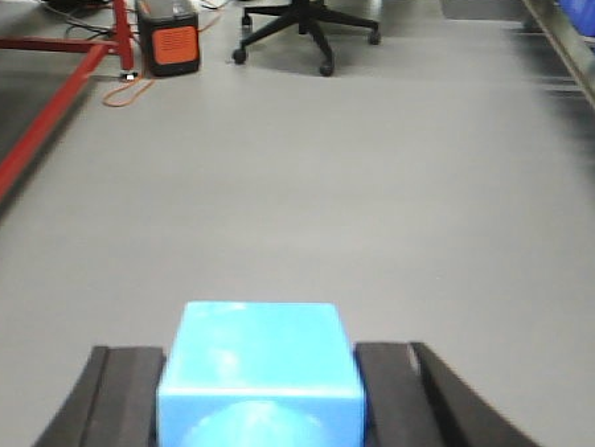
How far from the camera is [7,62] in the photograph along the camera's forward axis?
2648 mm

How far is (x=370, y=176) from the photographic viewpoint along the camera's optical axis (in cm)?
206.7

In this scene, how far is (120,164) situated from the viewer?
2.095m

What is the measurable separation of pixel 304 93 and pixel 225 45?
1.777 ft

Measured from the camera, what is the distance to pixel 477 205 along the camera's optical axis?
1963mm

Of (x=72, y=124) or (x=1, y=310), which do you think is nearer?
(x=1, y=310)

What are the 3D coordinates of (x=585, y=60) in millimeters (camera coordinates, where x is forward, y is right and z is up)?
(1979, 833, 477)

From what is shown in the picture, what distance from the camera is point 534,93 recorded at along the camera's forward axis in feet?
8.182

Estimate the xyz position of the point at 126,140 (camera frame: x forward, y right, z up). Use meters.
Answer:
(2.200, -0.585, 0.282)

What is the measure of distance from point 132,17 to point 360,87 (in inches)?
46.77

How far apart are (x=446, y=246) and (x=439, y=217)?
12.3 centimetres

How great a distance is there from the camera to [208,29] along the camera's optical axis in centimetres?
291.8

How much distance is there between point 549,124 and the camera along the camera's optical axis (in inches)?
91.41

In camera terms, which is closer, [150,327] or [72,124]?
[150,327]

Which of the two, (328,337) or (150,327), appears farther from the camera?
(150,327)

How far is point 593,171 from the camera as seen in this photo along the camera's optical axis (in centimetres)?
211.2

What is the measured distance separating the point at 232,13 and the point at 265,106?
89.4cm

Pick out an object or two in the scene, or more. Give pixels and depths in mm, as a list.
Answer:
- block (259, 414): 93 mm
